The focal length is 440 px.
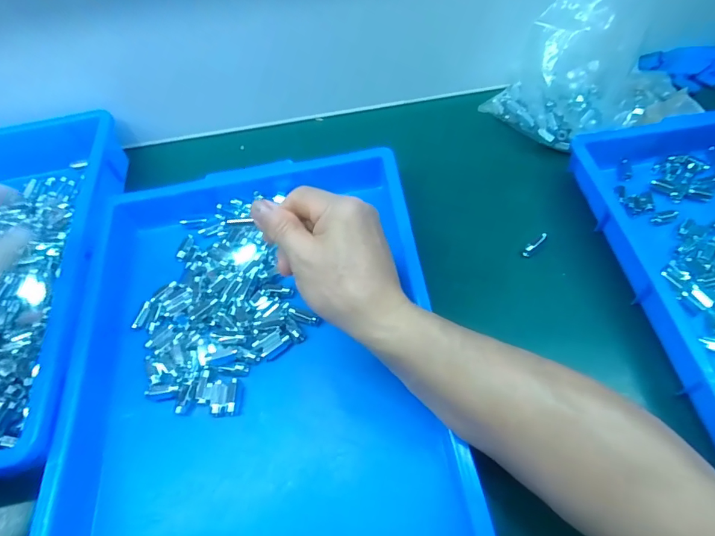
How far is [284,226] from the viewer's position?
1.031ft

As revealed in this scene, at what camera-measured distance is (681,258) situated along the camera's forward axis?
0.377 meters

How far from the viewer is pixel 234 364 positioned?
379 mm

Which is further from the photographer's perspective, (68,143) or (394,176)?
(68,143)

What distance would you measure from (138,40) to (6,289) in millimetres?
269

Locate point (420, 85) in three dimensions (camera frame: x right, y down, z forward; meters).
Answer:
(0.078, -0.222, 0.531)

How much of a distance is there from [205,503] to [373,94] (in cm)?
45.7

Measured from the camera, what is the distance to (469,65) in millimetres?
503

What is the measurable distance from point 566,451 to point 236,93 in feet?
1.613

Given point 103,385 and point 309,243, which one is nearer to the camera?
point 309,243

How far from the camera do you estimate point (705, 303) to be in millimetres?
355

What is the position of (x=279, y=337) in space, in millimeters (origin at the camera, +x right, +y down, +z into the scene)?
(-66, 60, 388)

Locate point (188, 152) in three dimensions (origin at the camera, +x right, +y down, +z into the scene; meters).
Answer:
(-0.207, -0.144, 0.567)

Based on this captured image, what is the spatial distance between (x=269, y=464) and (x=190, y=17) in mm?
428

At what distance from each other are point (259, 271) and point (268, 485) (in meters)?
0.181

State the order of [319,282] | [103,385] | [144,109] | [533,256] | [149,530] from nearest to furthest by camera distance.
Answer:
[319,282] < [149,530] < [103,385] < [533,256] < [144,109]

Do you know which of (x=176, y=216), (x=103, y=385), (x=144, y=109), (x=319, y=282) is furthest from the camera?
(x=144, y=109)

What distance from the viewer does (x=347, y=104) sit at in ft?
1.796

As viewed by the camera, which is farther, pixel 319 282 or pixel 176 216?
pixel 176 216

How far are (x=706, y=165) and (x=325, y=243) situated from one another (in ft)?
1.365

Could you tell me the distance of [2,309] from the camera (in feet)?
1.331

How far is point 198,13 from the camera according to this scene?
454 millimetres

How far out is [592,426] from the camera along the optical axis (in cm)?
23.9
